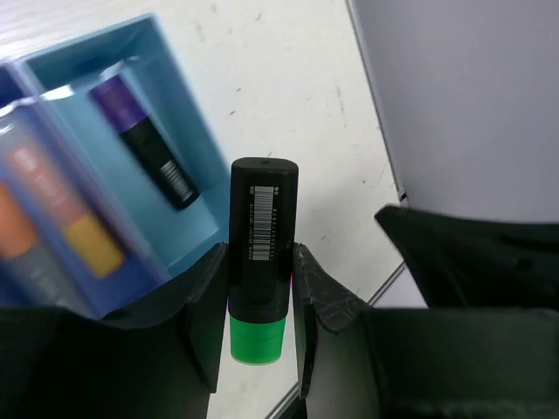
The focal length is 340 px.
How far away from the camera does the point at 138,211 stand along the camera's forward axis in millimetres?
260

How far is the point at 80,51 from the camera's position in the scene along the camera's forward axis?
7.22 inches

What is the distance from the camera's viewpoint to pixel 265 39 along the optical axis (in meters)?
0.315

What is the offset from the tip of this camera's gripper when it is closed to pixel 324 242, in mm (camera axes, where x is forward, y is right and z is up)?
(243, 64, -17)

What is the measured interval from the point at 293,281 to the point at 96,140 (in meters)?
0.192

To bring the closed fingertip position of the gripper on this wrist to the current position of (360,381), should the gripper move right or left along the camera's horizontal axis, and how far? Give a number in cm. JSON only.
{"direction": "right", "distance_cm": 1.6}

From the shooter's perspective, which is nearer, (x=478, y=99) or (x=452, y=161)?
(x=478, y=99)

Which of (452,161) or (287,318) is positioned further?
(452,161)

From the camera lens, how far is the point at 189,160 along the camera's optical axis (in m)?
0.266

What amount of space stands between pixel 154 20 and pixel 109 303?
0.640 ft

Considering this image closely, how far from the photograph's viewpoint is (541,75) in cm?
34.1

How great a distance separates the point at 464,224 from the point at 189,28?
24.5 cm

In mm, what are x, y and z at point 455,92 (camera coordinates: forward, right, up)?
(406, 218, 144)

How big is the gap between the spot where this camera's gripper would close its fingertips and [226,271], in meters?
0.022

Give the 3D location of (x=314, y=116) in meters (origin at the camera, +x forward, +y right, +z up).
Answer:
(0.363, 0.044, 0.102)

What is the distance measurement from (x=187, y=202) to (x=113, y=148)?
65 millimetres

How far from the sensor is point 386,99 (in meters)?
0.471

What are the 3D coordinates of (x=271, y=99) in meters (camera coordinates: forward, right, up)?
(0.327, -0.002, 0.108)

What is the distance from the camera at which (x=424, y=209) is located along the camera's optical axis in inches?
21.24

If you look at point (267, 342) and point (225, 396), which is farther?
point (225, 396)

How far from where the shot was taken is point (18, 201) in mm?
211

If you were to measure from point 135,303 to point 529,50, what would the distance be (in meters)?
0.425

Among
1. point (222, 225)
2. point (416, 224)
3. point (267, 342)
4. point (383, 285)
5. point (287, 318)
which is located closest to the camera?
point (267, 342)

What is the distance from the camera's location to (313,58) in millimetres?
353

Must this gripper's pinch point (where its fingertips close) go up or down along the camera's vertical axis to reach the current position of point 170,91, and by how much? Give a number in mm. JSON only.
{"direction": "up", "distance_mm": 96}

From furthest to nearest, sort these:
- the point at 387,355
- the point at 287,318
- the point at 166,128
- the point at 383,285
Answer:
the point at 383,285
the point at 287,318
the point at 166,128
the point at 387,355

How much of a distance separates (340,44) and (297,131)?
115mm
